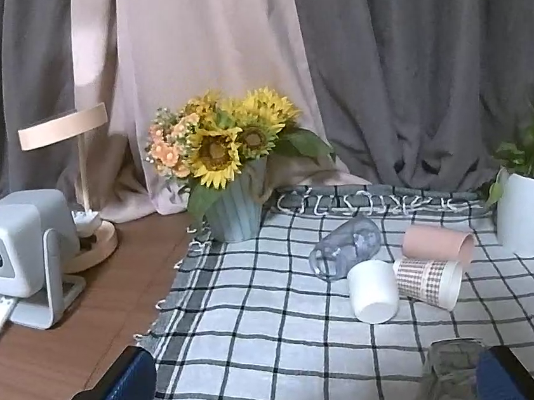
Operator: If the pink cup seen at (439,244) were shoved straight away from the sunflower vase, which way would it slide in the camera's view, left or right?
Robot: right
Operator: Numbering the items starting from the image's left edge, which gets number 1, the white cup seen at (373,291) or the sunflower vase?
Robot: the sunflower vase
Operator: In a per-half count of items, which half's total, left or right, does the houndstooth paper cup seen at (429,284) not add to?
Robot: left
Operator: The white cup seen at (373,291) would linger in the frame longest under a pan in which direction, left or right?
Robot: right
